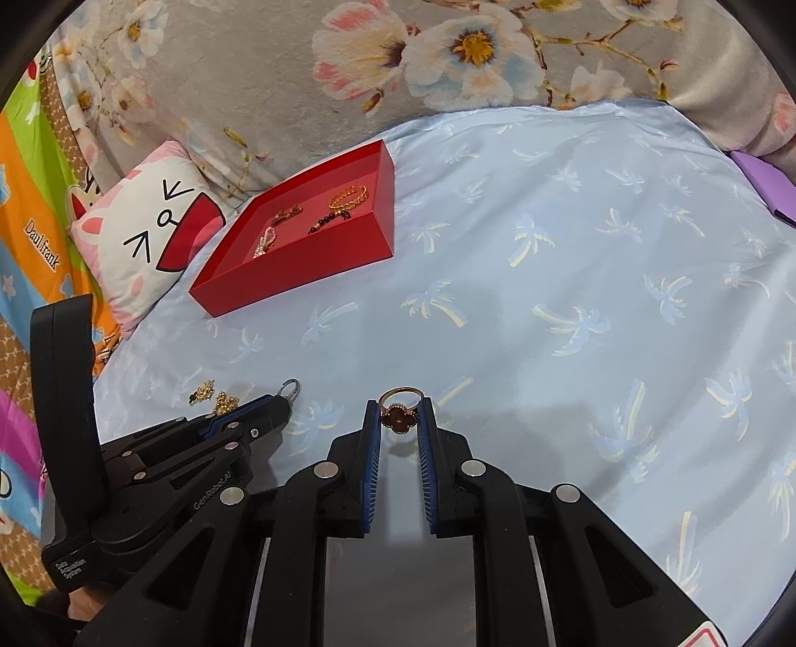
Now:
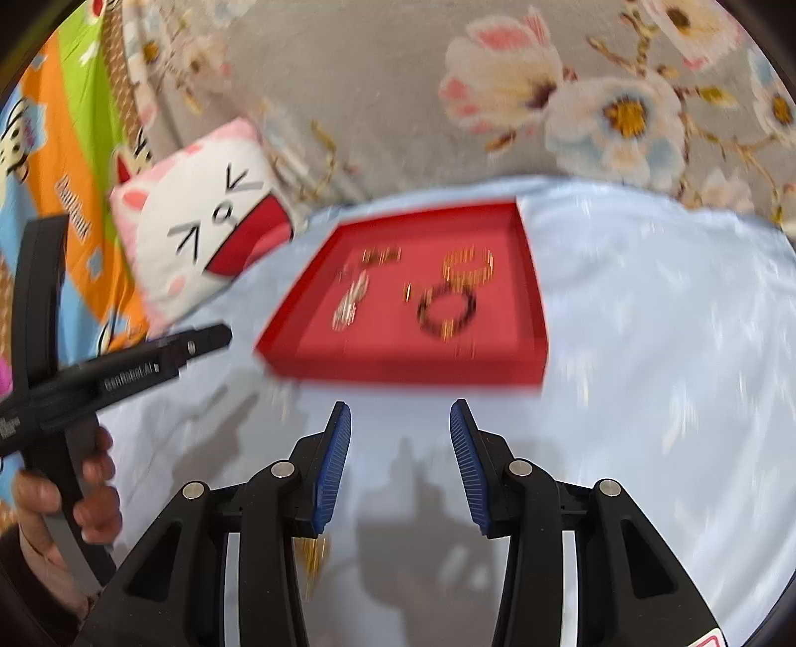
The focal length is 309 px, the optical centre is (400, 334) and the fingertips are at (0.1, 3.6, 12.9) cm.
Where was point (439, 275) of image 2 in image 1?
[326, 211]
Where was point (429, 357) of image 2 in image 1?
[309, 252]
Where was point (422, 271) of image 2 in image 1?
[314, 213]
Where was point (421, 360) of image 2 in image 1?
[304, 257]
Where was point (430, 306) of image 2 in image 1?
[318, 229]
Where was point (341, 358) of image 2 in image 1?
[245, 269]
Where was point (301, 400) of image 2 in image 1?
[227, 320]
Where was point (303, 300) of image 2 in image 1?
[227, 255]
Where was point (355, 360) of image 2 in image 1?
[257, 269]
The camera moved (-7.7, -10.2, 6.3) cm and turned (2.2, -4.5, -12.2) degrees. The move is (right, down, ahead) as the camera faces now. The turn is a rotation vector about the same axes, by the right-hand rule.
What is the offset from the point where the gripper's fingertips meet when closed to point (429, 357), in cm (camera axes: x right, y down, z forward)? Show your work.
In image 1: (309, 252)
Lens distortion: too large to triangulate
Estimated depth ≈ 20.6 cm
Right of the camera = (x - centre x) * depth / focal length = (429 - 400) * 20.6 / 309 = 1.9 cm
Down from the camera = (y - centre y) * depth / focal length = (357 - 334) * 20.6 / 309 = 1.5 cm
Offset = (right, down, depth) - fingertips = (1.9, 1.5, 20.6) - (0.1, 3.6, 12.9) = (1.8, -2.1, 7.7) cm
Would the fingertips close on that exact spot? no
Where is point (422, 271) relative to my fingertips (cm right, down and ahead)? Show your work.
In image 1: (314, 213)
Lens distortion: too large to triangulate
Estimated depth ≈ 35.5 cm
Right of the camera = (x - centre x) * depth / focal length = (422 - 400) * 35.5 / 309 = 2.5 cm
Down from the camera = (y - centre y) * depth / focal length = (271 - 334) * 35.5 / 309 = -7.2 cm
Offset = (right, down, depth) - fingertips = (2.5, -7.2, 35.5) - (0.1, 3.6, 12.9) = (2.4, -10.8, 22.6) cm
Would the fingertips close on that exact spot? no
